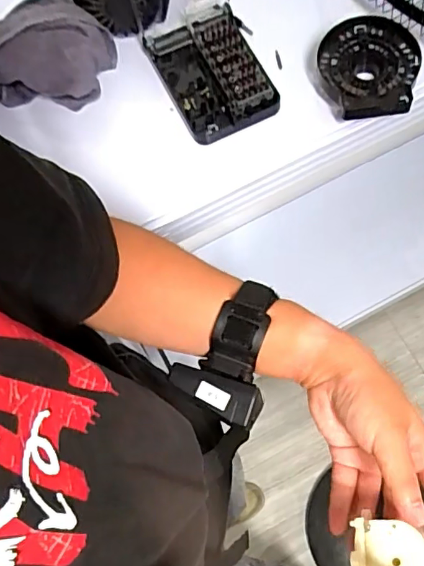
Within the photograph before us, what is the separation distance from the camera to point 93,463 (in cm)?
29.1

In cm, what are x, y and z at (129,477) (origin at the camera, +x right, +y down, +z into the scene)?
(-5.2, 13.0, 31.4)

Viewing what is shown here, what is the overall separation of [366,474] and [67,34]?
1.877 ft

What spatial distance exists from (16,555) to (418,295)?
147.1 cm

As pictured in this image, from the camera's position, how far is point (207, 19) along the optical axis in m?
0.695

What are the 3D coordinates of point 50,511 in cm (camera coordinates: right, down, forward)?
(-7.9, 11.7, 24.3)

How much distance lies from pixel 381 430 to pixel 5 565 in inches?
8.77

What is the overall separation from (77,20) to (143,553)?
0.584 meters

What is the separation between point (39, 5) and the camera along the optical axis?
0.655 m

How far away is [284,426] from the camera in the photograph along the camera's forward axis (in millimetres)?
1356

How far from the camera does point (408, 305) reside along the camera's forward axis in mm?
1491

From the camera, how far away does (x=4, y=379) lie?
244mm

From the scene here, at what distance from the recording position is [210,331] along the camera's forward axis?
14.34 inches

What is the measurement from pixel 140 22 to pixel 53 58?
0.398ft

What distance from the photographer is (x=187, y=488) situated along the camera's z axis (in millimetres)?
373

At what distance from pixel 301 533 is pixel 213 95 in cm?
106.4

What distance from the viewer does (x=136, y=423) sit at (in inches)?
13.57

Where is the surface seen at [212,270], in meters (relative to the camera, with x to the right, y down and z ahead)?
(0.003, -0.003, 0.376)
